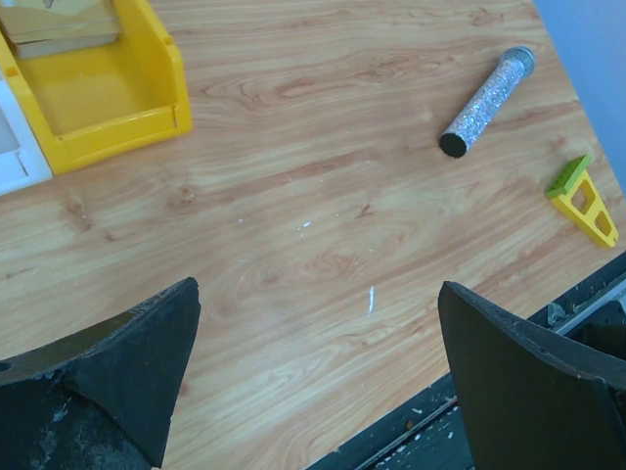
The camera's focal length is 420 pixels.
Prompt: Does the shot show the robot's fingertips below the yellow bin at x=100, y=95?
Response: yes

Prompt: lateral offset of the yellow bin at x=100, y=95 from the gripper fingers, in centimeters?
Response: left by 20.3

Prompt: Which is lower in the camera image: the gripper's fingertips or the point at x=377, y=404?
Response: the point at x=377, y=404

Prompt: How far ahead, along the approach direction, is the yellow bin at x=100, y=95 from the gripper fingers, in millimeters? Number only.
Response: 261

